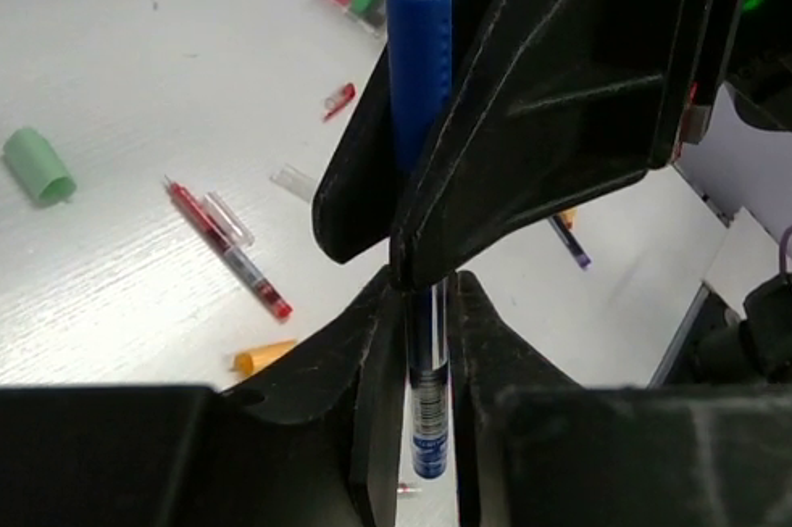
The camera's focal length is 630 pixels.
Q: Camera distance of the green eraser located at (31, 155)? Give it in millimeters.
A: I'd estimate 359 mm.
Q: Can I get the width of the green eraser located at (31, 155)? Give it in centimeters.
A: Looks like 2.5 cm.
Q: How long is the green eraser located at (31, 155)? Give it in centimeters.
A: Maybe 4.4 cm.
